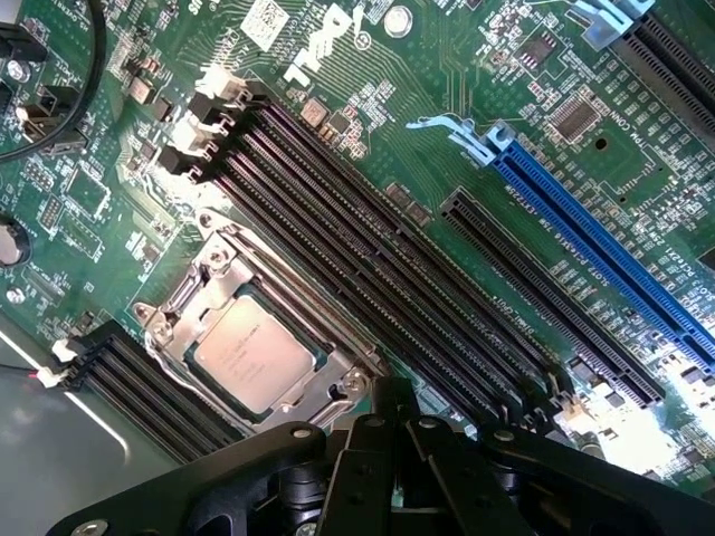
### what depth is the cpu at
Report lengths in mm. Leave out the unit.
173

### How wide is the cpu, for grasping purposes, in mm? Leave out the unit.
41

